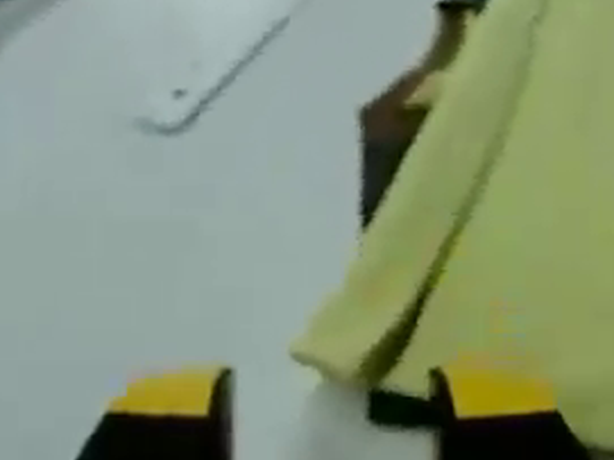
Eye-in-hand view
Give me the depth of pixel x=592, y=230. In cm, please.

Approx. 16.4 centimetres.

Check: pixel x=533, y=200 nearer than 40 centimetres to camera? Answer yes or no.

Yes.

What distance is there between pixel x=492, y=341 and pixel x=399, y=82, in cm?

Approx. 15.8 centimetres.

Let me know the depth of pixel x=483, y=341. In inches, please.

Approx. 6.1 inches.

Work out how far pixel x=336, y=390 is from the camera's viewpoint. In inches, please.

Approx. 6.8 inches.

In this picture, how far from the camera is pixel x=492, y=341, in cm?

Approx. 15.4 centimetres.

